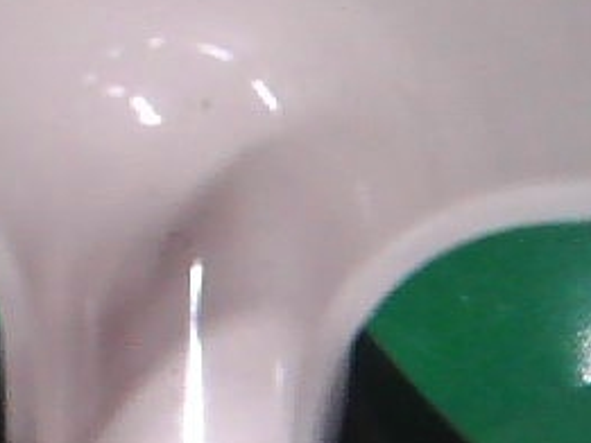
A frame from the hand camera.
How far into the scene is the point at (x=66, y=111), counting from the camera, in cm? The camera is 13.4 cm from the point at (x=66, y=111).
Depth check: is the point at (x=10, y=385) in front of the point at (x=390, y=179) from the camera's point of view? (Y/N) Y
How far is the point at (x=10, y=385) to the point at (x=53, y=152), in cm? Looks like 4.4 cm.
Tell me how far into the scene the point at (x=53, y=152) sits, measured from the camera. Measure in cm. Its depth is about 13.9 cm.
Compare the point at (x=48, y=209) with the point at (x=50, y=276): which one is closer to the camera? Closer: the point at (x=50, y=276)
